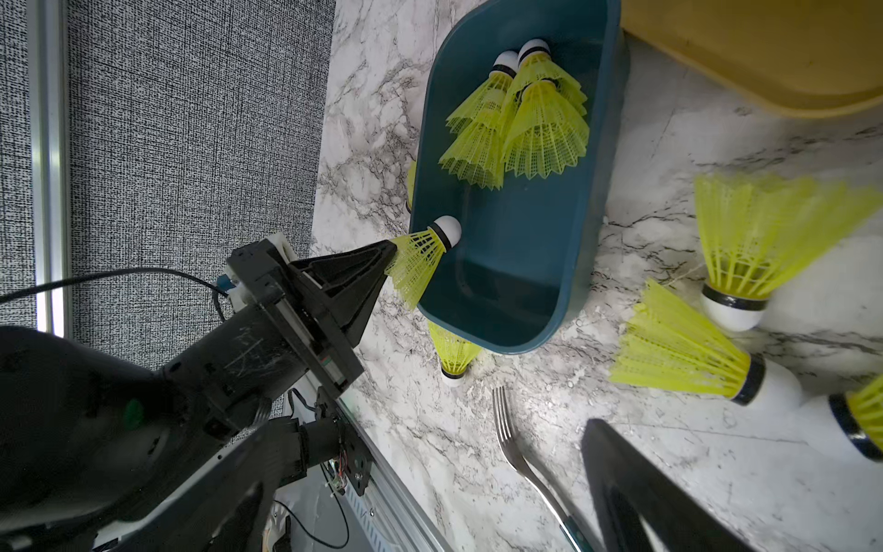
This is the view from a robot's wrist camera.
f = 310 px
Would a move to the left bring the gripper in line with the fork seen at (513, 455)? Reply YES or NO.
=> NO.
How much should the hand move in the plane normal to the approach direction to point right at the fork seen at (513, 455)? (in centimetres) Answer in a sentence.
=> In the gripper's frame, pointing the fingers straight at the fork seen at (513, 455) calls for a shift of 7.3 cm to the right and 17.4 cm down.
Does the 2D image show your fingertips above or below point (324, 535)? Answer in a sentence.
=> The fingertips appear above point (324, 535) in the 2D image.
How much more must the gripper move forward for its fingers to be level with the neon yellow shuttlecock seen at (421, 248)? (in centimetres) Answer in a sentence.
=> Moving straight along its axis, the tool tip reaches the level of the neon yellow shuttlecock seen at (421, 248) after 17.0 cm.
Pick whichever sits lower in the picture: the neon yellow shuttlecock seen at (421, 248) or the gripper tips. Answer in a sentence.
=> The gripper tips are lower in the picture.
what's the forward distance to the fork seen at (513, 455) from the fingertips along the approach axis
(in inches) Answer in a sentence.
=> Counting only the direction the gripper points, the fork seen at (513, 455) is ahead of the jaw tips by 4.5 in.
